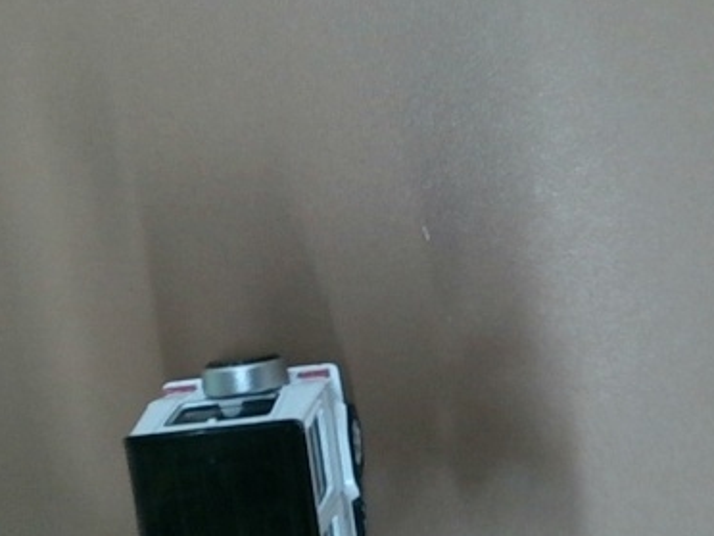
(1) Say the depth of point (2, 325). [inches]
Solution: Point (2, 325) sits about 8.5 inches away.
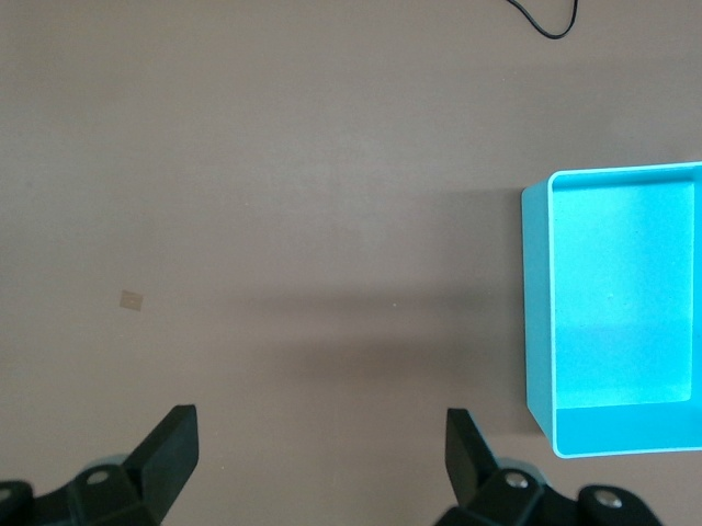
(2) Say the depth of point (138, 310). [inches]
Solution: Point (138, 310) sits about 22.2 inches away.
